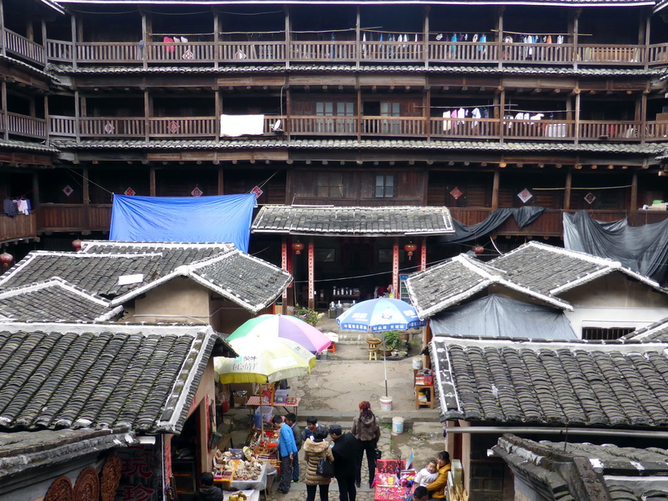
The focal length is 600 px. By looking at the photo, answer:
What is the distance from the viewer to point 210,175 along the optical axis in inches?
1122

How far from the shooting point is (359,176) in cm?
2677

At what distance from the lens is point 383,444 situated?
43.4ft

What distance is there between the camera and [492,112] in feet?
89.8

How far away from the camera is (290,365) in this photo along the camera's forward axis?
11873 mm

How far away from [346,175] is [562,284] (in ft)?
45.9

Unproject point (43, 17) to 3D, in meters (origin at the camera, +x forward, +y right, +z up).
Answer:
(26.19, -12.27, 9.84)

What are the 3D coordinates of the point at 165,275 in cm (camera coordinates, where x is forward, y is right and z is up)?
(1506, -416, -62)

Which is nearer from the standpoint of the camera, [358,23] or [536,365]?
[536,365]

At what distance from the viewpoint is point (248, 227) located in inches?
933

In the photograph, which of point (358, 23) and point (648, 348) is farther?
point (358, 23)

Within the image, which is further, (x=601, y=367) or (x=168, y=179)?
(x=168, y=179)

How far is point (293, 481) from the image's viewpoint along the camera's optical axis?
1180 centimetres

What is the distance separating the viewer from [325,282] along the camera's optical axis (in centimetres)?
2666

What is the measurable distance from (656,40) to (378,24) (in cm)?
1247

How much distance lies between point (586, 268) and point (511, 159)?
11.6 m

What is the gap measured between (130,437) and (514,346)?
552 centimetres

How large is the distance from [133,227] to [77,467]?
18952mm

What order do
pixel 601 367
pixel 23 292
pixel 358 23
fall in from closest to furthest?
pixel 601 367
pixel 23 292
pixel 358 23

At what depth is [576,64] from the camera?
83.0ft

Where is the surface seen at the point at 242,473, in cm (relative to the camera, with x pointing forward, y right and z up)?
(1068, -162, -397)

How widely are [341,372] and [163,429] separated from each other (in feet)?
37.0

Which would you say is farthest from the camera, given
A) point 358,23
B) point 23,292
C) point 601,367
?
point 358,23
